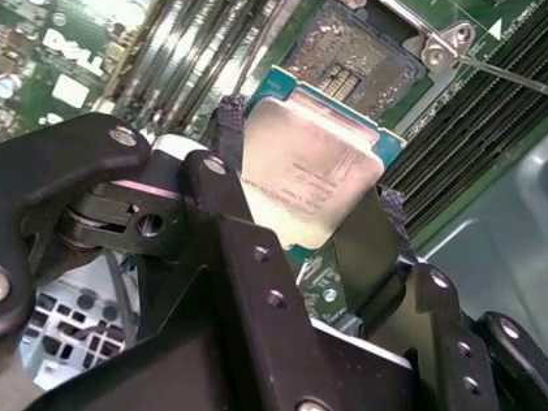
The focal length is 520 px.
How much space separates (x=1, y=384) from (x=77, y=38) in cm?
18.4

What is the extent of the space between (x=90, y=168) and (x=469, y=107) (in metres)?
0.18

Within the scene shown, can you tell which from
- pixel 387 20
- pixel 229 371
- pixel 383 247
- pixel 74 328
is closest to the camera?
pixel 229 371

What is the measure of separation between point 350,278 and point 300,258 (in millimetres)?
30

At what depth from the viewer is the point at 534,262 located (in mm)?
206

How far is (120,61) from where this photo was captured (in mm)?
217

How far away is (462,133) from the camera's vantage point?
228 mm

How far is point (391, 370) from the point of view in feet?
0.29

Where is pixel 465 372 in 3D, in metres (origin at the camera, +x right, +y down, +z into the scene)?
(0.032, 0.028, 0.087)

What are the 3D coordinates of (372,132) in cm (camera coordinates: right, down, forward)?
(2.8, -2.1, 14.6)

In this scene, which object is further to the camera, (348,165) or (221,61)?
(221,61)

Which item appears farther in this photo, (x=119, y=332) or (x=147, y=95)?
(x=119, y=332)

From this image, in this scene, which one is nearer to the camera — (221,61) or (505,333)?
(505,333)

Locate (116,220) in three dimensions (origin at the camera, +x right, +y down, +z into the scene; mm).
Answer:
(-31, 3, 100)

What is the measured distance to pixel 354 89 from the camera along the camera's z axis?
0.722 feet

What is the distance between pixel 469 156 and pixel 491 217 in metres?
0.03

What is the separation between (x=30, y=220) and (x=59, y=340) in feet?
0.81

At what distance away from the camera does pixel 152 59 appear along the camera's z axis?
0.700 feet

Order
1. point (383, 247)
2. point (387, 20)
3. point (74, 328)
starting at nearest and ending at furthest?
point (383, 247) → point (387, 20) → point (74, 328)

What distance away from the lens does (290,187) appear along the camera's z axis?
0.15 meters

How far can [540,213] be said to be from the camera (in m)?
0.22

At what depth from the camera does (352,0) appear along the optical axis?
0.20m

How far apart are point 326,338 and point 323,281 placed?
0.20 m
